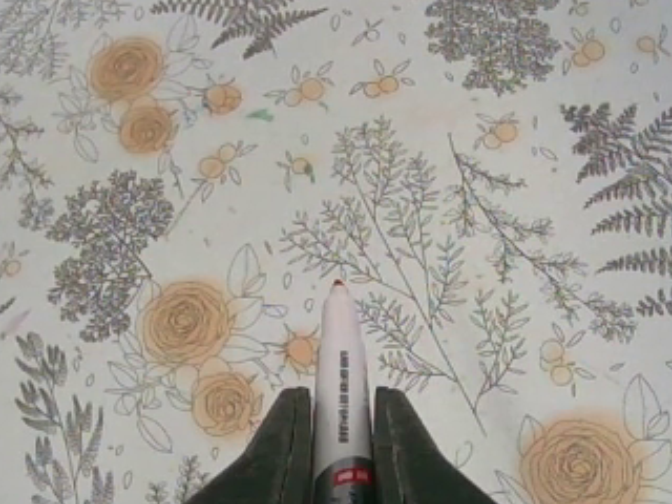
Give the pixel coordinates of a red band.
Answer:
[349, 475]

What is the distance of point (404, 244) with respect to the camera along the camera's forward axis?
0.355 meters

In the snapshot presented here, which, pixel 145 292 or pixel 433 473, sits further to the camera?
pixel 145 292

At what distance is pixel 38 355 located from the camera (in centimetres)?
35.8

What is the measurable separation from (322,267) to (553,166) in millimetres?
110

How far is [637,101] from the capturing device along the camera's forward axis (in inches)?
14.51

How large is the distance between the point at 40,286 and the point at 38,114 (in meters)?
0.097

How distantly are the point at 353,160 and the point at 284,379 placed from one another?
0.106 m

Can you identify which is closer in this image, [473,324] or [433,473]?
[433,473]

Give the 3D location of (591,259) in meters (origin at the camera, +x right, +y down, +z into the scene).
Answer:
(0.105, 0.003, 0.338)

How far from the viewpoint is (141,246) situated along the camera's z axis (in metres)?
0.375

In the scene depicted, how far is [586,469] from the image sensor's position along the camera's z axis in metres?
0.300

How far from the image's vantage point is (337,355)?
15.4 cm

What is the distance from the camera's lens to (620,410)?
1.010 ft

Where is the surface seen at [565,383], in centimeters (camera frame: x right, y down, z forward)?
(9.0, 5.1, 31.6)

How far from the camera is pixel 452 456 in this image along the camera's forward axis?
1.019ft

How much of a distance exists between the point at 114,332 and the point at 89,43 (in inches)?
6.53

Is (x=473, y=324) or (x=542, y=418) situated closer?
(x=542, y=418)
